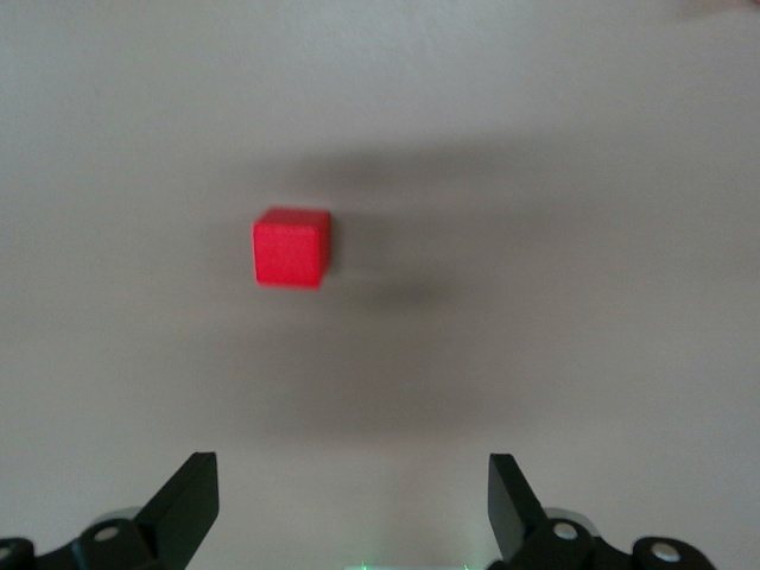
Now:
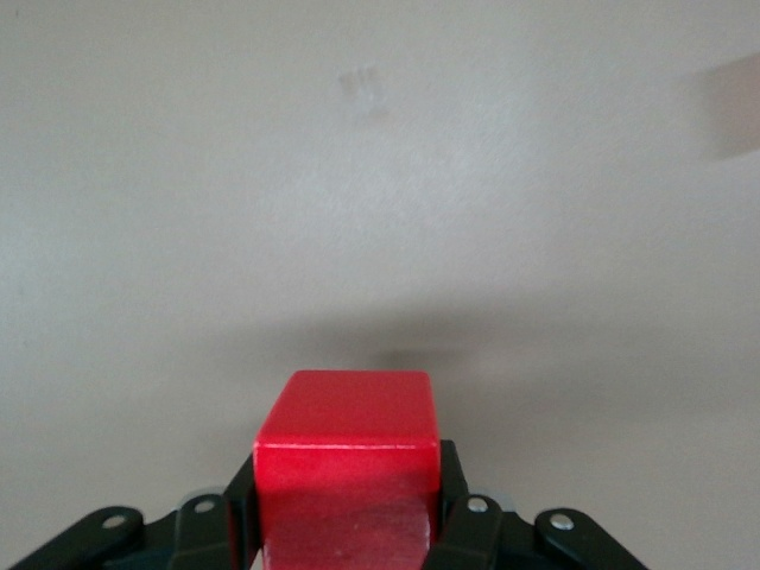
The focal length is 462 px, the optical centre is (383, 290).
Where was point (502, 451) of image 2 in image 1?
[466, 245]
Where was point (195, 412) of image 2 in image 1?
[240, 201]
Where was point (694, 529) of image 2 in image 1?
[590, 307]
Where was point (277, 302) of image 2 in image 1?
[304, 118]
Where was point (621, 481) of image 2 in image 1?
[547, 272]
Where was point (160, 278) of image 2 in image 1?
[210, 91]
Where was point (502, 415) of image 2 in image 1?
[470, 218]
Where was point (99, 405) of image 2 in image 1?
[166, 192]
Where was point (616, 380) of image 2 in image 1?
[557, 199]
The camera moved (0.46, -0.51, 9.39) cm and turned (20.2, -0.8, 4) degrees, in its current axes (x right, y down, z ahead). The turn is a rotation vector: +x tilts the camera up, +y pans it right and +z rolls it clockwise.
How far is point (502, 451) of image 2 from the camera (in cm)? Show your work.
In image 1: (466, 245)
Lens distortion: small
Corrected for the turn = (466, 245) rotated by (-20.2, 0.8, -4) degrees = (477, 404)
Disparity in y = 404 - 451 = -47 px
Pixels from centre = 404 - 290 = 114 px
Depth = (focal length · move down - pixels from centre · move ahead) / disparity = (462 · (-0.51) - 114 · 9.39) / (-47) = (-235.62 - 1070.46) / (-47) = -1306.08 / (-47) = 27.8 cm
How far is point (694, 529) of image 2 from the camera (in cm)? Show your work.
In image 1: (590, 307)
Lens distortion: small
Corrected for the turn = (590, 307) rotated by (-20.2, 0.8, -4) degrees = (620, 463)
Disparity in x = 620 - 694 = -74 px
Pixels from centre = 620 - 383 = 237 px
Depth = (focal length · move right - pixels from centre · move ahead) / disparity = (462 · 0.46 - 237 · 9.39) / (-74) = (212.52 - 2225.43) / (-74) = -2012.91 / (-74) = 27.2 cm
